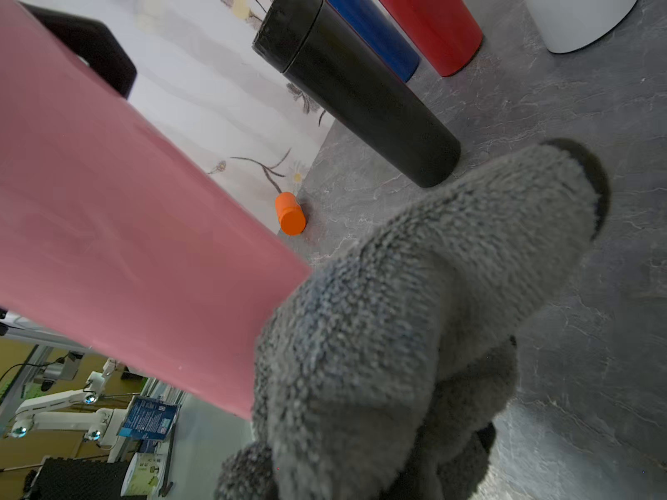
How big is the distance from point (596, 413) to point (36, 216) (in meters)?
0.25

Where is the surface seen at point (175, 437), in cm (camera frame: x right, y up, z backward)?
(-40.6, -44.9, -74.2)

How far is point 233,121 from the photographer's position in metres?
0.66

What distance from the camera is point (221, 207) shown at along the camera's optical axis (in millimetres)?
100

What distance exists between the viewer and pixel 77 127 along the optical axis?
0.07 m

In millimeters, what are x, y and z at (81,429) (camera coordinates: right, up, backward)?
(-931, -617, -1073)

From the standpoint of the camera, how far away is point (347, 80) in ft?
0.77

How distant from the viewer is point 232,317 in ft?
0.32

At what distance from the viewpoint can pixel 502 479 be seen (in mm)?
176

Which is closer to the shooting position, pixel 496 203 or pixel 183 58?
pixel 496 203

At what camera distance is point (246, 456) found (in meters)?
0.07

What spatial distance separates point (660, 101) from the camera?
0.18 meters

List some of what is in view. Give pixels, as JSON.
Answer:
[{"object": "grey cloth", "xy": [410, 324]}]

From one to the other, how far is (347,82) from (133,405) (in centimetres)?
85.1

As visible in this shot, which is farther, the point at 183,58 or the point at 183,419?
the point at 183,419

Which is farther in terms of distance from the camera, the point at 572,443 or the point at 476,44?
the point at 476,44

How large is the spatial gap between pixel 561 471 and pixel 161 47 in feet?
2.65

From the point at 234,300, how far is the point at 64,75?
7.4cm
